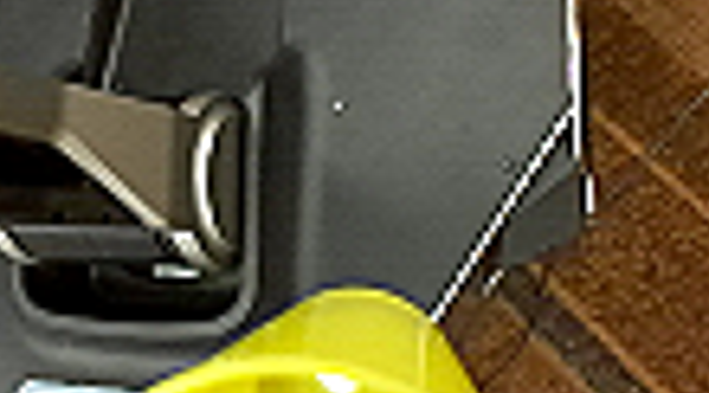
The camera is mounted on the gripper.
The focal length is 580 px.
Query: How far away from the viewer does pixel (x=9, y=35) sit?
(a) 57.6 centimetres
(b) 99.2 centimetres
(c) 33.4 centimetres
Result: a
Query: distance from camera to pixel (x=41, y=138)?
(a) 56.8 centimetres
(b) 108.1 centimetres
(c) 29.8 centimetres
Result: c
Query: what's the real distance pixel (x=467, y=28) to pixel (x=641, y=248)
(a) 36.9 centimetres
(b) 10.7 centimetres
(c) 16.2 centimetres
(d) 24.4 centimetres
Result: a
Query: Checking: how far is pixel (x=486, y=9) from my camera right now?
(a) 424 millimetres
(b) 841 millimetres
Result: a
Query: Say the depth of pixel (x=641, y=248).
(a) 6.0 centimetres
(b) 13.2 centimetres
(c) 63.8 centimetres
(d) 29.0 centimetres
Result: c
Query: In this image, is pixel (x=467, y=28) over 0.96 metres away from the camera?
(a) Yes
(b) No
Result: b
